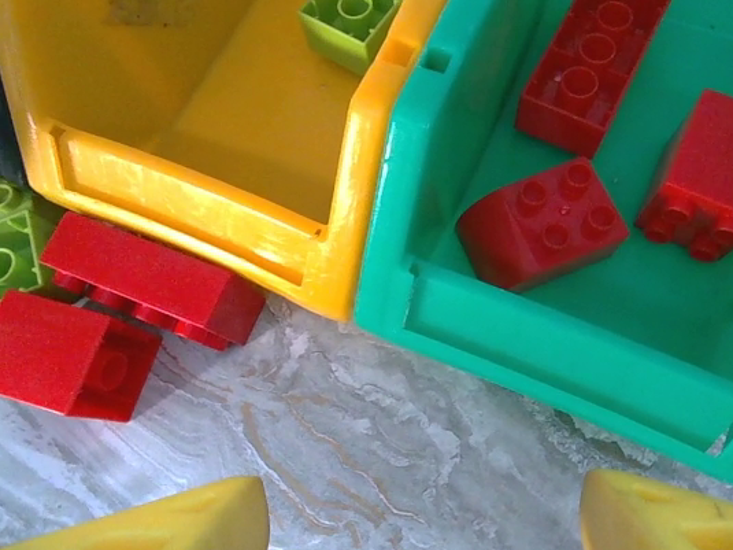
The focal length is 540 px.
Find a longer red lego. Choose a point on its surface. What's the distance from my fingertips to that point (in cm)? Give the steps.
Where the fingertips would meet: at (424, 499), depth ~ 9.3 cm
Longer red lego: at (187, 295), depth ~ 16.5 cm
Ahead = object depth - fingertip depth = 16.5 - 9.3 = 7.2 cm
Right of the fingertips ~ -7.3 cm
Down from the fingertips ~ -3.6 cm
Total distance = sqrt(ahead**2 + right**2 + down**2) = sqrt(7.2**2 + (-7.3)**2 + (-3.6)**2) = 10.9 cm
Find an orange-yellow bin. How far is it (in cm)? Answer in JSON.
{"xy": [180, 117], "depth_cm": 21.5}
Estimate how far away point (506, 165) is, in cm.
19.9
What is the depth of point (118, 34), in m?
0.18
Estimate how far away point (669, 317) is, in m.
0.18
